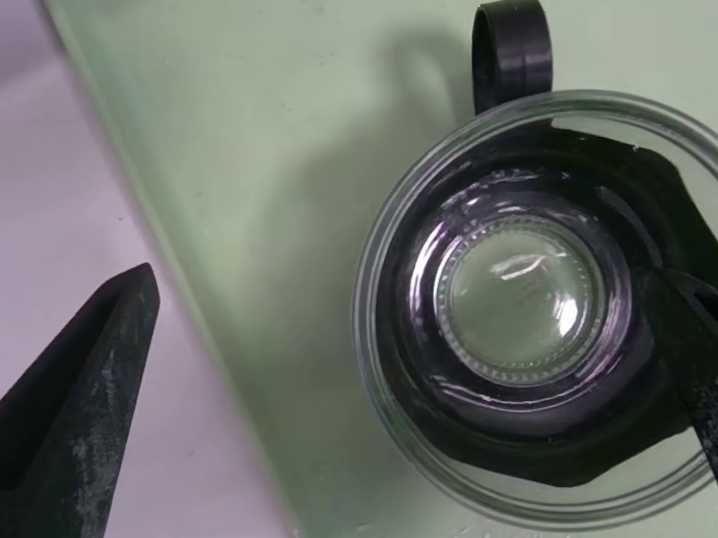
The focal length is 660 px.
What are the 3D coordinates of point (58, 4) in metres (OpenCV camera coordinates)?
(-0.075, -0.065, 0.165)

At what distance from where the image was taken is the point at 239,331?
165 mm

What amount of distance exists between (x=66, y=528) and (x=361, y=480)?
3.86 inches

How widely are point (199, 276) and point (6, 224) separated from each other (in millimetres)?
54

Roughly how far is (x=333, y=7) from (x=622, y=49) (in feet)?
0.23

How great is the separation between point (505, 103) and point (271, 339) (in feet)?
0.26

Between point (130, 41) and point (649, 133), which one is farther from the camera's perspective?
point (130, 41)

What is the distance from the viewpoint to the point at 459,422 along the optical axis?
13.9cm

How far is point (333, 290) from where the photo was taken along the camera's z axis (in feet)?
0.54

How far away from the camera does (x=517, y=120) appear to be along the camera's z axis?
0.421 ft

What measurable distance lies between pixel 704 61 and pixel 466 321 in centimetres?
8.5

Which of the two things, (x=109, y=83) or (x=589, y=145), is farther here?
(x=109, y=83)

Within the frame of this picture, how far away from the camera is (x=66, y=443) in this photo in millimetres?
76

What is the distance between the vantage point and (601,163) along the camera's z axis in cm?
13.4

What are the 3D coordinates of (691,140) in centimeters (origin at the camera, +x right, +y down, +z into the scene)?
(6.4, -2.4, 12.8)

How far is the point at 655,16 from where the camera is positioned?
0.526 feet

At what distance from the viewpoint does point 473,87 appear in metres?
0.16

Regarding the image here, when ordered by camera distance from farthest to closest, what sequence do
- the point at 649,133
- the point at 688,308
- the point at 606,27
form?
the point at 606,27 > the point at 649,133 > the point at 688,308

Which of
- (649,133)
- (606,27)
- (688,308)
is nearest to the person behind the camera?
(688,308)

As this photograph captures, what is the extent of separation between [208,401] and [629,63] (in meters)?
0.13

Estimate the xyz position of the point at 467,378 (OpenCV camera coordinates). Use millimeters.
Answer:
(24, 24, 144)

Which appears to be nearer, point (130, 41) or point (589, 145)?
point (589, 145)

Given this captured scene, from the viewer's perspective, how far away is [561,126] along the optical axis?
5.15 inches
